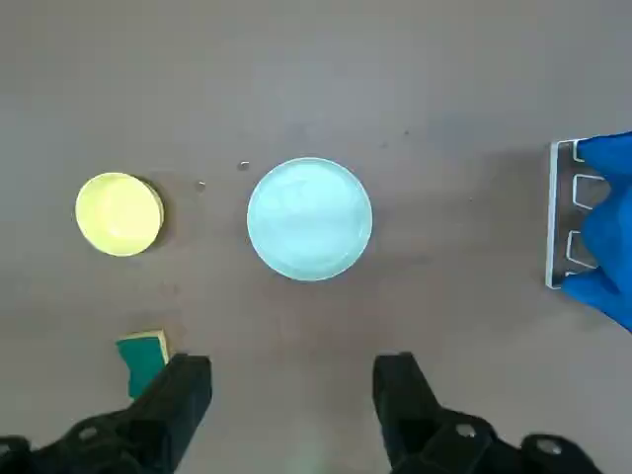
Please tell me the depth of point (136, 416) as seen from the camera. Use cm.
Approximately 9.7 cm
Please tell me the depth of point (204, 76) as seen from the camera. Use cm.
Approximately 53.5 cm
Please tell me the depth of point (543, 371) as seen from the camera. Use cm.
Approximately 64.2 cm
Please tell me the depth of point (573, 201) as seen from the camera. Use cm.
Approximately 57.2 cm
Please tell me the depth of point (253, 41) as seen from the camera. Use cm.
Approximately 52.5 cm
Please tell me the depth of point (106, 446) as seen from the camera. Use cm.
Approximately 8.4 cm
